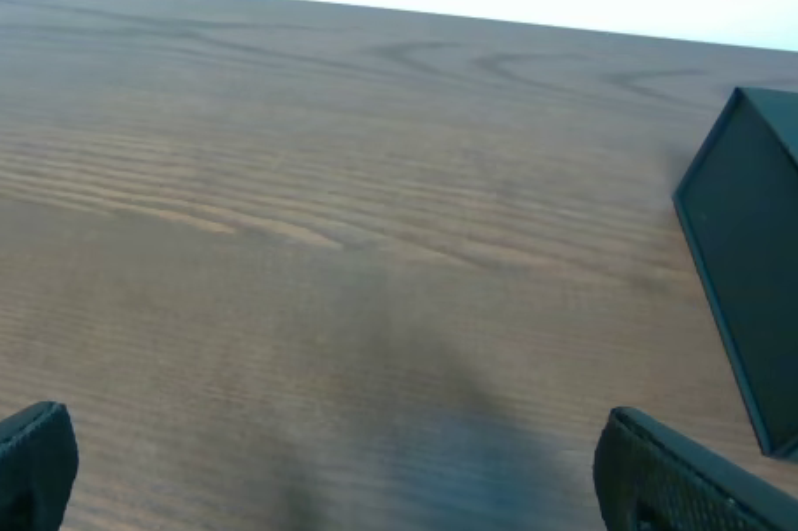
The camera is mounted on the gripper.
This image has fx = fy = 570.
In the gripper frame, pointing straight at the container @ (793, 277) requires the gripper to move down.
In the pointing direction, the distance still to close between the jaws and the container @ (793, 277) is 140 mm.
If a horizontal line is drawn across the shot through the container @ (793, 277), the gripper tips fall below it.
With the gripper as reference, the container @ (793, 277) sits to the right.
